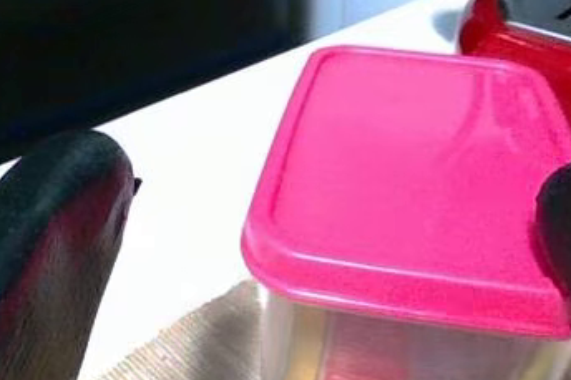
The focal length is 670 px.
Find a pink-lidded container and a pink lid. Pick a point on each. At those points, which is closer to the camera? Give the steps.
Pink-lidded container: pixel (417, 327), depth ≈ 11.3 cm
Pink lid: pixel (410, 161), depth ≈ 13.4 cm
Comparison: 11.3 < 13.4
Closer to the camera: pink-lidded container
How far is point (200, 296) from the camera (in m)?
0.195
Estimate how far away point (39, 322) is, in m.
0.068
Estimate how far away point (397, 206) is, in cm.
12.1
